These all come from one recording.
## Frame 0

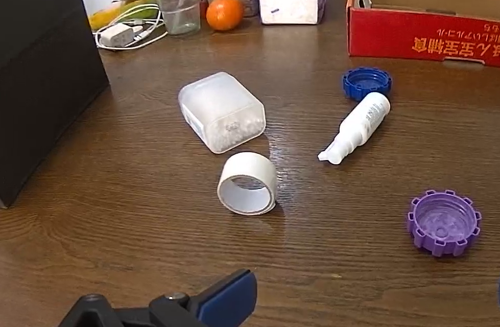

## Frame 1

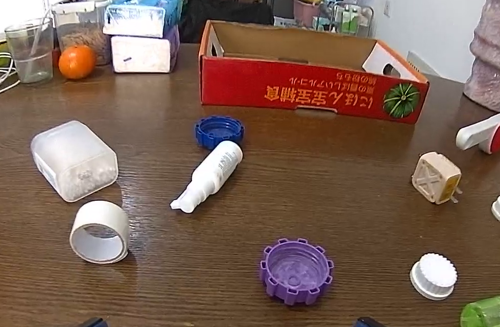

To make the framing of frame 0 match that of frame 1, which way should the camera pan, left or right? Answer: right
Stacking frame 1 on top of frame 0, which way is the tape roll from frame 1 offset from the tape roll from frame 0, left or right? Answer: left
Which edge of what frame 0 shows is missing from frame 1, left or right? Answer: left
